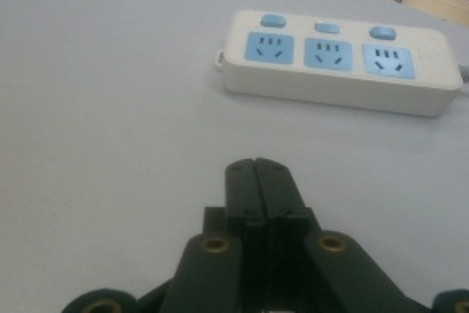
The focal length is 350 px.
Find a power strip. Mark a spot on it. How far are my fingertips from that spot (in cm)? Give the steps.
Where the fingertips would meet: at (250, 190), depth ≈ 11.2 cm
Power strip: at (336, 61), depth ≈ 24.3 cm
Ahead = object depth − fingertip depth = 24.3 − 11.2 = 13.1 cm
Right of the fingertips ≈ 7.1 cm
Down from the fingertips ≈ -8.0 cm
Distance = √(ahead² + right² + down²) = √(13.1² + 7.1² + (-8.0)²) = 16.9 cm
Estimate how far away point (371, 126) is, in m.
0.250
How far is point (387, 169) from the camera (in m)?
0.229
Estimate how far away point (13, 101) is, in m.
0.255
